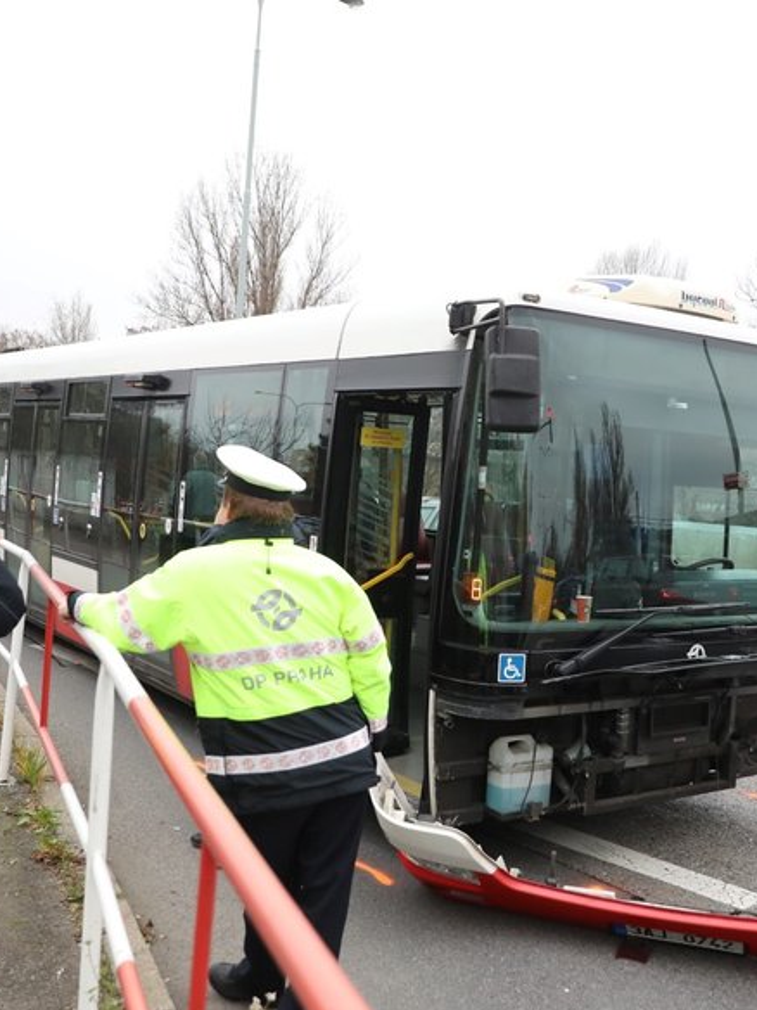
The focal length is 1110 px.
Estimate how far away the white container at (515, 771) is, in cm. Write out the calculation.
Edges: (519, 734), (519, 817)
True span ≈ 36.6 cm
Span in pixels = 817 - 734 = 83 px
Distance = focal length · true span / span in pixels = 1110 · 36.6 / 83 = 489.5 cm
